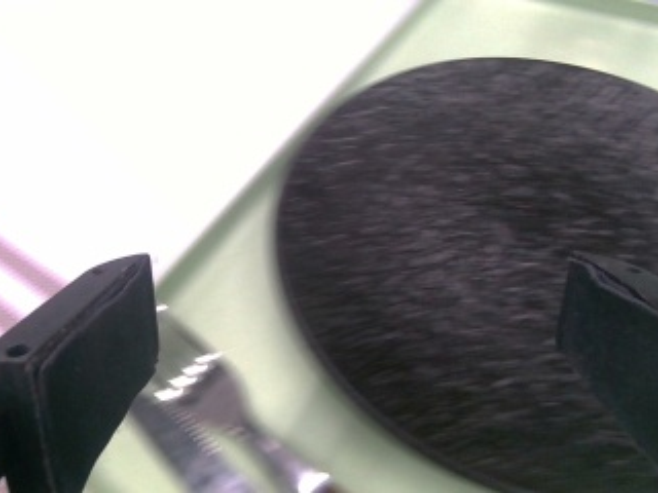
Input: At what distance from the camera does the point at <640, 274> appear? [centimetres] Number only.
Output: 8.4
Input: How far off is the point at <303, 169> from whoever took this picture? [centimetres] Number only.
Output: 21.1
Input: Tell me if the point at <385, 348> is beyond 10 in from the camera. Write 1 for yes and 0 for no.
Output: 0
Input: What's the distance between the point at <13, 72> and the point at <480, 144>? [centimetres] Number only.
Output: 32.4
